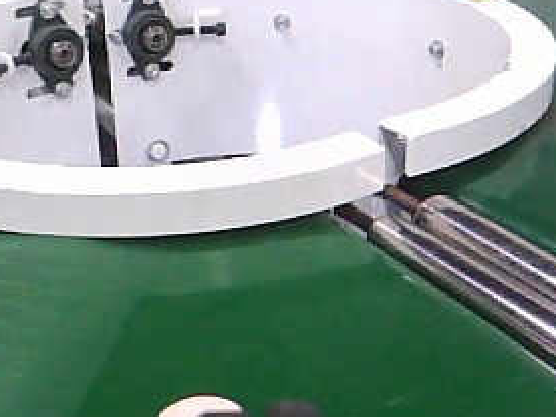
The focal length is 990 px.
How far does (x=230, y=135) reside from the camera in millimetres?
1212

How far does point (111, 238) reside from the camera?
65.0cm

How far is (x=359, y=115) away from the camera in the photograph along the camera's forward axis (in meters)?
1.140

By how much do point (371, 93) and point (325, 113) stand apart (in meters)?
0.065

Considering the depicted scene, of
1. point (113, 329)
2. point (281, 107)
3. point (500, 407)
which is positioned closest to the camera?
point (500, 407)

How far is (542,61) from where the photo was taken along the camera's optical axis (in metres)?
0.842

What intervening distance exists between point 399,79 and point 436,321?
57.3cm

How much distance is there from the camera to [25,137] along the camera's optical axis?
3.520 ft

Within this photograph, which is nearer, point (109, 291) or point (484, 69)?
point (109, 291)

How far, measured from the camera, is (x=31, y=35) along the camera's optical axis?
105.8 centimetres

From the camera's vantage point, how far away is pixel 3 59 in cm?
103.8

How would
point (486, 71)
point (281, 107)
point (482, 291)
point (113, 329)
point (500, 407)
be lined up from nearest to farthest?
point (500, 407) < point (113, 329) < point (482, 291) < point (486, 71) < point (281, 107)

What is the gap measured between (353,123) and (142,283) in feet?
1.930

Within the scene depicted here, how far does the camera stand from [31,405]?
50.1 cm

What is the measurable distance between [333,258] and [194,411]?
0.241 meters

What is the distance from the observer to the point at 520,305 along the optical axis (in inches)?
22.96

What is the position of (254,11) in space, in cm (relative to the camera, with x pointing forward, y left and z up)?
(115.9, 2.6, 22.8)

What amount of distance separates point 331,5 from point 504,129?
42.5 centimetres

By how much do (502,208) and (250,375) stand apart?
26.3cm

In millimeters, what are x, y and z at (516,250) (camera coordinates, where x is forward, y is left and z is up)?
(640, -152, -27)

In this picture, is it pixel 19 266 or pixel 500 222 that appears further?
pixel 500 222

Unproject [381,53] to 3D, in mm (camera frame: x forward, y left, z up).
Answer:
(1113, -116, 172)

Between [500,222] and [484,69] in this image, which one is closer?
[500,222]
